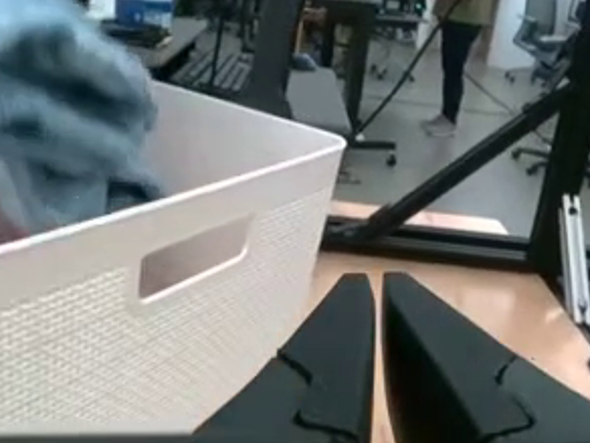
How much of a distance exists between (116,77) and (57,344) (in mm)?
145

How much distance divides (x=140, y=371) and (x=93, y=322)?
2.14 inches

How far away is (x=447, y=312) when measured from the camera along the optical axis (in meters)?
0.090

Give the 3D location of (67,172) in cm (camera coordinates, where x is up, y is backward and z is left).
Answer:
(2.6, -34.8, 12.0)

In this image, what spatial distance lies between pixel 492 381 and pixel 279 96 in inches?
28.05

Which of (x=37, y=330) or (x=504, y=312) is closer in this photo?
(x=37, y=330)

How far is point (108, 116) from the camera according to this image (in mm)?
354

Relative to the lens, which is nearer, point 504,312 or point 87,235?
point 87,235

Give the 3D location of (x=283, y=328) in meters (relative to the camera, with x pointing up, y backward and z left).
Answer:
(-0.073, -0.458, 0.007)

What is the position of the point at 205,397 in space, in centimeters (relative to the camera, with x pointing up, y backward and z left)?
(-10.6, -40.4, 5.4)

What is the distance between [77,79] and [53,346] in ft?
0.453

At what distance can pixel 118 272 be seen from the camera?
29.0 cm

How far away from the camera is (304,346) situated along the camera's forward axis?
0.078 meters

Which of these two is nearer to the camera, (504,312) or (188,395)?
(188,395)

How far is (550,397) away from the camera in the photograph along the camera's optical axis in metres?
0.065

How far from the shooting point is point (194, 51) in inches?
53.01

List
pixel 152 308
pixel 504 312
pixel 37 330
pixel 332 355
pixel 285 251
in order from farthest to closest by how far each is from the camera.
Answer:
1. pixel 504 312
2. pixel 285 251
3. pixel 152 308
4. pixel 37 330
5. pixel 332 355

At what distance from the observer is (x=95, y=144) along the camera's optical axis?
349 millimetres

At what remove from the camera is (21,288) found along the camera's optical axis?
0.815 feet

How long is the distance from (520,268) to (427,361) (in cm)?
78.9

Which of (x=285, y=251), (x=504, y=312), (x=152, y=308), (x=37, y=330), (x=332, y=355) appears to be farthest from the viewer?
(x=504, y=312)

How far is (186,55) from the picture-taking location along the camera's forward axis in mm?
1274

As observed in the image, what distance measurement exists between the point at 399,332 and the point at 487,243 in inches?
31.47
